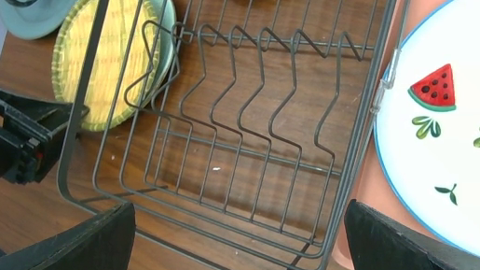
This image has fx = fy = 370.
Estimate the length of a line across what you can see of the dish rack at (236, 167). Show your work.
Real size: about 25.5 cm
Edges: (86, 52), (371, 121)
Size in the image = sqrt((371 - 86)^2 + (121 - 52)^2) = 293 px
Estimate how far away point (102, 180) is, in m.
0.462
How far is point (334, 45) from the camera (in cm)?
34.1
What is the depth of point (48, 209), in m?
0.504
